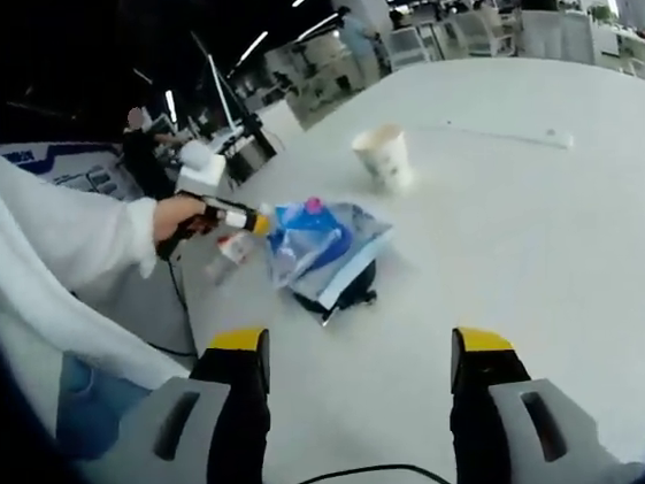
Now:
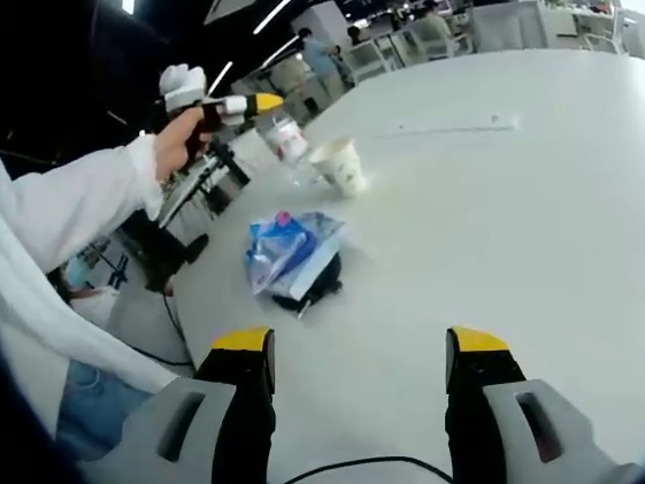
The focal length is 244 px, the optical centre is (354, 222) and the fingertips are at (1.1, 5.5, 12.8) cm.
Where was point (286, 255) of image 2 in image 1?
[315, 252]
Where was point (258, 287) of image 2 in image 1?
[279, 282]
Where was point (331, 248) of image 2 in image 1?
[370, 254]
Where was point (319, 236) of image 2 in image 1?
[355, 235]
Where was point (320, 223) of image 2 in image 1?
[356, 217]
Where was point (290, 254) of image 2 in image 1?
[320, 251]
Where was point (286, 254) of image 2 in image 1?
[316, 251]
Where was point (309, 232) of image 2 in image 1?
[345, 229]
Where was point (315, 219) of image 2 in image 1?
[351, 211]
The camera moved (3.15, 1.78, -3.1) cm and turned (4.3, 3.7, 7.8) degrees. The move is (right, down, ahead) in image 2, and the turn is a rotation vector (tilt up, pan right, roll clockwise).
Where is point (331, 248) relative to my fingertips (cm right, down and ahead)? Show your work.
Match in image 1: (370, 254)
Lens distortion: small
With the camera's turn undone = (370, 254) rotated by (-4.3, -3.7, -7.8) degrees = (360, 271)
Shift in x = 360 - 331 = 29 px
Pixels from centre = 360 - 354 = 6 px
Depth = (focal length * move right - pixels from centre * move ahead) / shift = (244 * 3.15 - 6 * (-3.1)) / 29 = (768.6 - (-18.6)) / 29 = 787.2 / 29 = 27.1 cm
Right of the camera = (x - centre x) * depth / focal length = (331 - 354) * 27.1 / 244 = -2.6 cm
Down from the camera = (y - centre y) * depth / focal length = (248 - 222) * 27.1 / 244 = 2.9 cm
From the fingertips = (right, down, depth) - fingertips = (-2.6, 2.9, 27.1) - (1.1, 5.5, 12.8) = (-3.7, -2.6, 14.3) cm
Would the fingertips close on that exact spot? no
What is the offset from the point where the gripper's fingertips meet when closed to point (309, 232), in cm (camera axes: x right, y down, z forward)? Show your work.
Match in image 1: (345, 229)
Lens distortion: small
With the camera's turn undone = (345, 229) rotated by (-4.3, -3.7, -7.8) degrees = (331, 250)
Shift in x = 331 - 309 = 22 px
Pixels from centre = 331 - 354 = -23 px
Depth = (focal length * move right - pixels from centre * move ahead) / shift = (244 * 3.15 - (-23) * (-3.1)) / 22 = (768.6 - 71.3) / 22 = 697.3 / 22 = 31.7 cm
Right of the camera = (x - centre x) * depth / focal length = (309 - 354) * 31.7 / 244 = -5.8 cm
Down from the camera = (y - centre y) * depth / focal length = (232 - 222) * 31.7 / 244 = 1.3 cm
From the fingertips = (right, down, depth) - fingertips = (-5.8, 1.3, 31.7) - (1.1, 5.5, 12.8) = (-6.9, -4.2, 18.9) cm
Would the fingertips close on that exact spot? no
